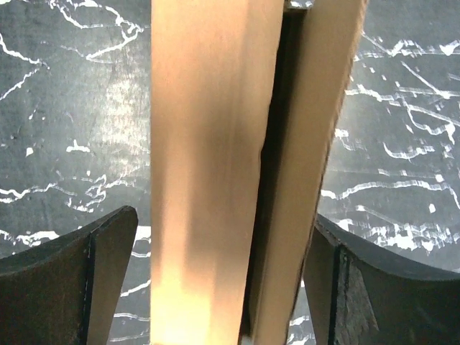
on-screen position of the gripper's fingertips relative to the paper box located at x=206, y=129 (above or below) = below
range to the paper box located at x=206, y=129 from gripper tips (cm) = 4.3
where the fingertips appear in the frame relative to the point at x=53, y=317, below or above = above
